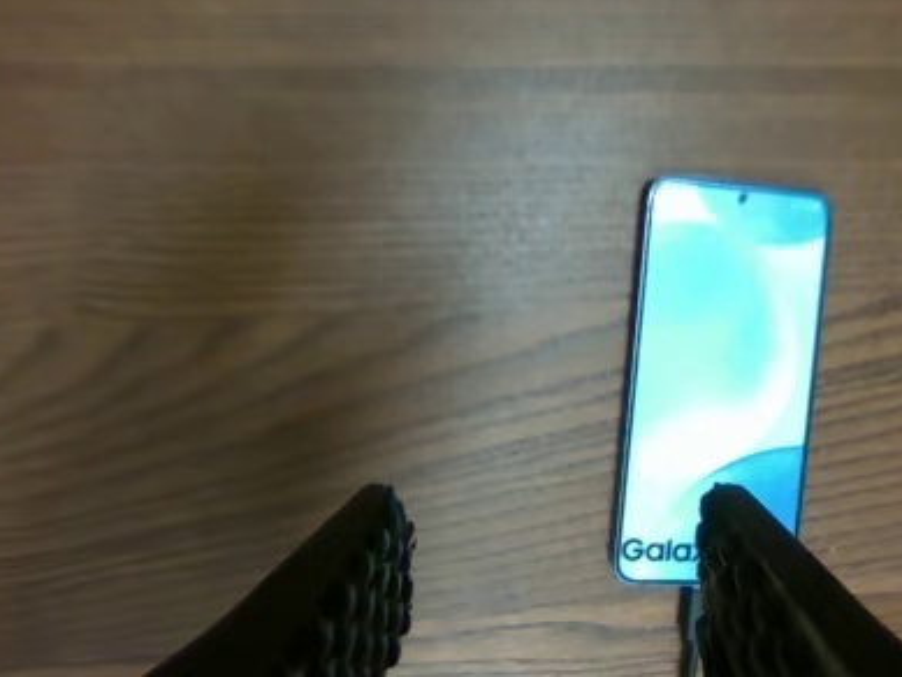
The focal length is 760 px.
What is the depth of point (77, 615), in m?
0.266
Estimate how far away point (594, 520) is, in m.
0.296
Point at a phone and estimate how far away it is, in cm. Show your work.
Location: (729, 297)
Edges: (630, 377), (810, 395)
Span in the image = sqrt((810 - 630)^2 + (395 - 377)^2) = 181 px
Physical span: about 7.4 cm
Depth = focal length * physical span / span in the image = 760 * 7.4 / 181 = 31.1 cm
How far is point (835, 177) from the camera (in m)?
0.304
